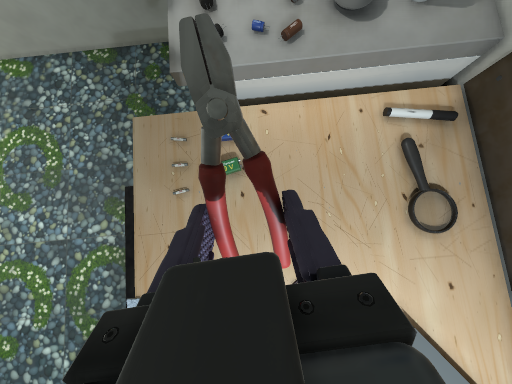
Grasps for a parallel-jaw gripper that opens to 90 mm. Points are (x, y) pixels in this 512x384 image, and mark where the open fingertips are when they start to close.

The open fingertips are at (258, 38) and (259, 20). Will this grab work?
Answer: Yes

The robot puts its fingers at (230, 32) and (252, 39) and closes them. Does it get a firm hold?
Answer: No

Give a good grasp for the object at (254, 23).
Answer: [[260, 19], [260, 40]]

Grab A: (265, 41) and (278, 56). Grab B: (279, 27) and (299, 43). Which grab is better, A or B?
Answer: B

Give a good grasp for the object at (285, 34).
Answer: [[283, 28], [296, 42]]

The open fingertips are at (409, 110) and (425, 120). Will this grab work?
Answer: No

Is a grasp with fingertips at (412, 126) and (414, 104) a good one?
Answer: Yes

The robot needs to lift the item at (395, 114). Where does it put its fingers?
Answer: [[417, 107], [417, 124]]

